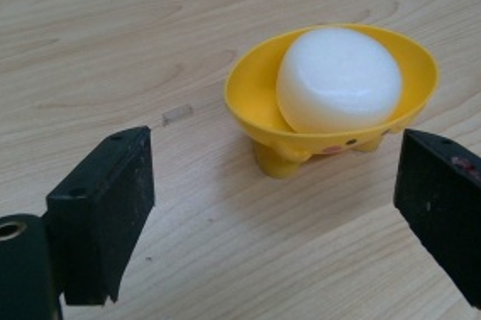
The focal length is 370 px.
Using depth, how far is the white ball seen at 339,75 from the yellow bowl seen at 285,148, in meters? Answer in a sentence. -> The white ball seen at 339,75 and the yellow bowl seen at 285,148 are 0.047 meters apart.
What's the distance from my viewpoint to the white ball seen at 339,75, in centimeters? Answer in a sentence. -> The white ball seen at 339,75 appears at a camera distance of 18.8 centimeters.
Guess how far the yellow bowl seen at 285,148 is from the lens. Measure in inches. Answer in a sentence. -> From the lens, the yellow bowl seen at 285,148 is about 7.3 inches away.
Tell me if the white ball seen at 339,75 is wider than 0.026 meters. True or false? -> True.
